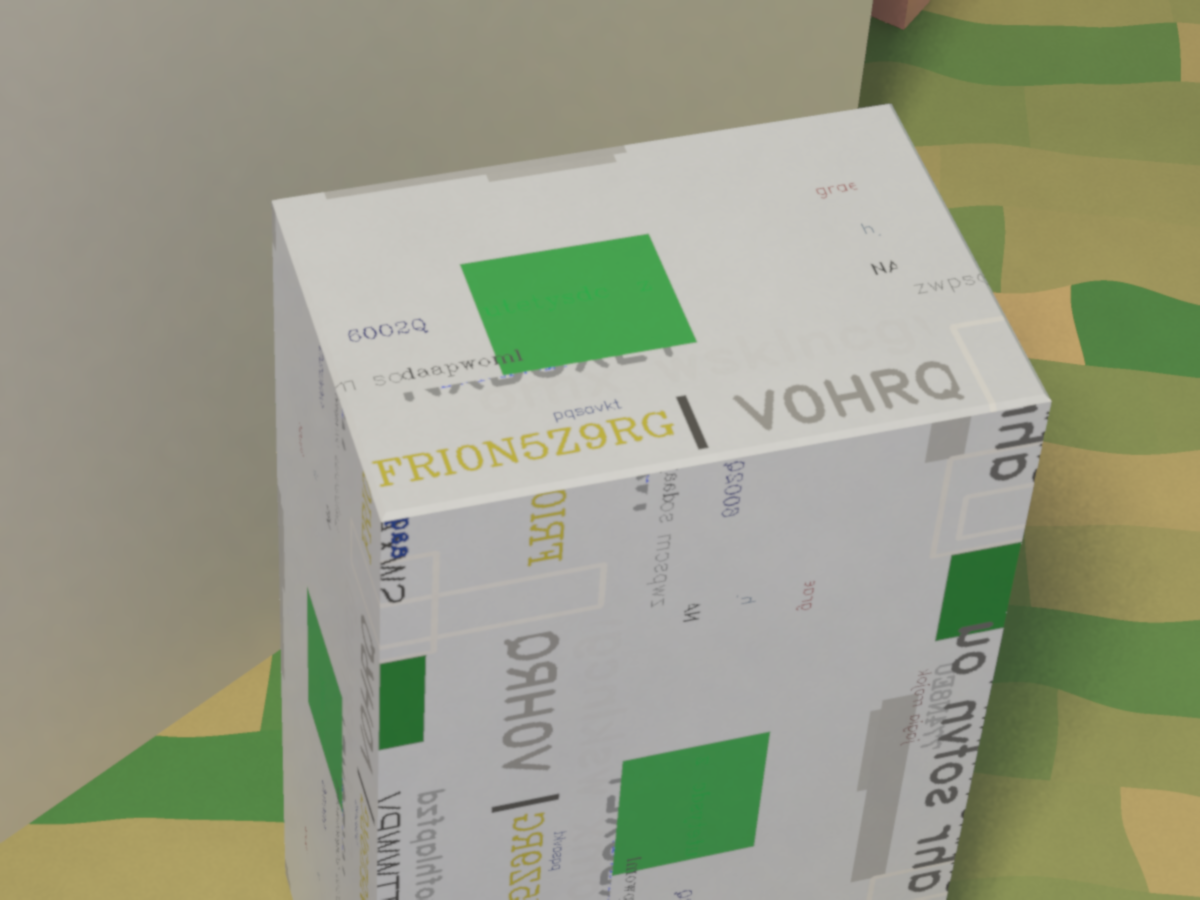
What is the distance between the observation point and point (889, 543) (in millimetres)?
470

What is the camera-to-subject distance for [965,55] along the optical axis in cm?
75.6

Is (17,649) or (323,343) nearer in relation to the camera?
(323,343)

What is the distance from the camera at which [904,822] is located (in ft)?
1.706

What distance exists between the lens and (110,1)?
0.491 metres

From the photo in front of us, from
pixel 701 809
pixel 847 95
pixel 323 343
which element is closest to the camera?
pixel 323 343

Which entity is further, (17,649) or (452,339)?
(17,649)

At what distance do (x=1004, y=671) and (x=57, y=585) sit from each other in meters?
0.179

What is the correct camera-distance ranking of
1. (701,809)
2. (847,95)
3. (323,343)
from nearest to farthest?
(323,343)
(701,809)
(847,95)

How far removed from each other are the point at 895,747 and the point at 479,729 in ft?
0.225

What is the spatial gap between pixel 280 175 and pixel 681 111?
0.106 m

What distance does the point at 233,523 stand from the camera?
59.1cm

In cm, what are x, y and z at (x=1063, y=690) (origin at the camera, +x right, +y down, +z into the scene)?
(8.5, 4.4, 62.9)

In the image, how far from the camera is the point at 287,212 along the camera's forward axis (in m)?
0.475

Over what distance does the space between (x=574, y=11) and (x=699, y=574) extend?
151 millimetres

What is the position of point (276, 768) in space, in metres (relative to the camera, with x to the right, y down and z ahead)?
(-0.057, 0.057, 0.607)

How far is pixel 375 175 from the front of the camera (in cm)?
56.4

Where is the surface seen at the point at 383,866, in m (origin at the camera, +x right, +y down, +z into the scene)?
(-0.031, 0.060, 0.489)

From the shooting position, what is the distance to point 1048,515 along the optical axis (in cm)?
66.0

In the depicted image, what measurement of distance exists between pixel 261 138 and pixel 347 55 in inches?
0.77

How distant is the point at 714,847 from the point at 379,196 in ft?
0.364

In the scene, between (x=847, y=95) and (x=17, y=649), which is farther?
(x=847, y=95)

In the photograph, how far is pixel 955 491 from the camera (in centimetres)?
46.6
